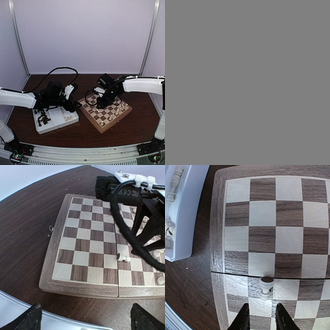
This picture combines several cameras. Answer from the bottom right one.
For alignment with the tray at x=187, y=206, would you move the gripper left or right? Use a full sentence.
Horizontally, the tray at x=187, y=206 is offset from the gripper to the left.

Is the tray at x=187, y=206 beyond where the jaws end up after a 0.19 metres advance along their pointing direction? Return a boolean.
false

